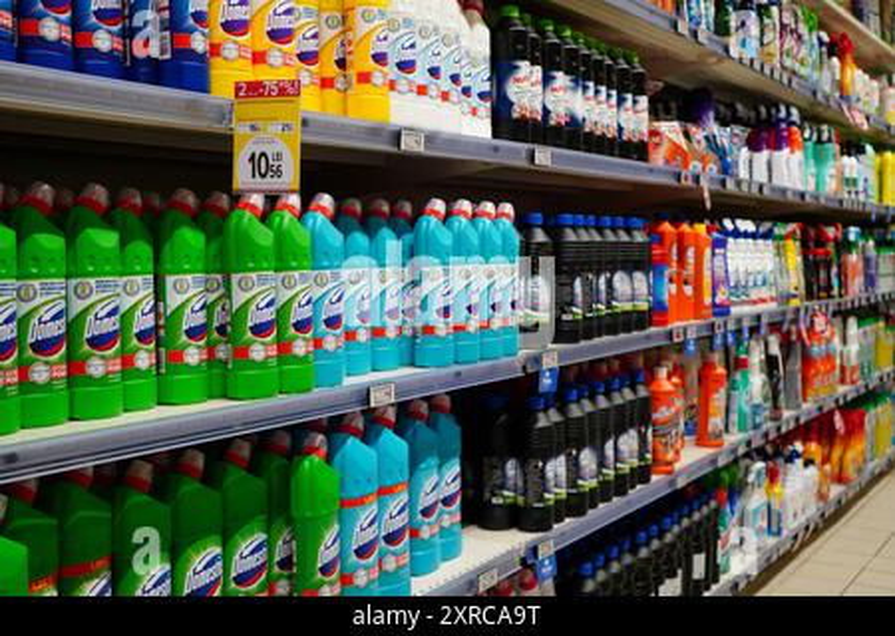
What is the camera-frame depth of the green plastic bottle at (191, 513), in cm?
157.8
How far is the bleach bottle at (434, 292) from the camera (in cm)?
204.5
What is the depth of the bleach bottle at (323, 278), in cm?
174.9
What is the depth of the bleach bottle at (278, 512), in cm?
173.5
